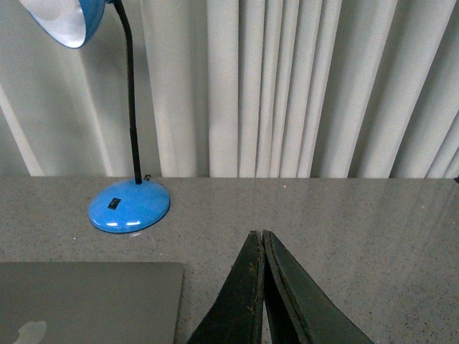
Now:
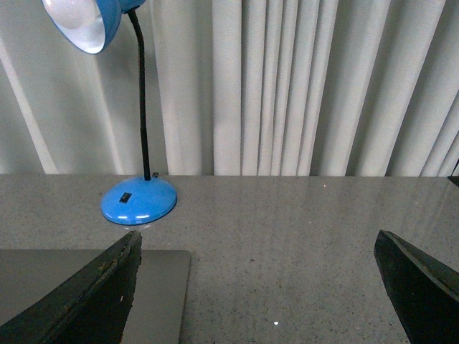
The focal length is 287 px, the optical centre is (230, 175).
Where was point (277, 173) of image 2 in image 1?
[276, 175]
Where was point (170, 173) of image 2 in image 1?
[163, 175]
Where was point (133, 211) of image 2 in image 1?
[122, 217]
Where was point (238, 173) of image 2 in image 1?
[235, 175]
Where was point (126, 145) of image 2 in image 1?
[116, 146]
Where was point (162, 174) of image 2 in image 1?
[155, 176]
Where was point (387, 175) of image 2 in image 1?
[391, 176]
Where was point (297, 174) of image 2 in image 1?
[297, 176]
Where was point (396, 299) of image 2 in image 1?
on the gripper
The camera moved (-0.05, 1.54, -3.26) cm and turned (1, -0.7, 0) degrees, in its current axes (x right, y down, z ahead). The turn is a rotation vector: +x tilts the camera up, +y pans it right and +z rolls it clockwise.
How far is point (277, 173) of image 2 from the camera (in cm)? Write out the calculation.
In image 1: (276, 175)
Lens distortion: small
With the camera's turn undone = (276, 175) rotated by (-1, 0.7, 0) degrees = (280, 180)
Shift in y = 180 − 173 = 7 px, too small to triangulate
Depth ≈ 64.3 cm
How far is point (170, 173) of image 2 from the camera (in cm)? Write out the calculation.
In image 1: (163, 175)
Lens distortion: small
With the camera's turn undone = (163, 175) rotated by (-1, 0.7, 0) degrees = (167, 180)
Shift in y = 180 − 173 = 7 px, too small to triangulate
Depth ≈ 65.0 cm
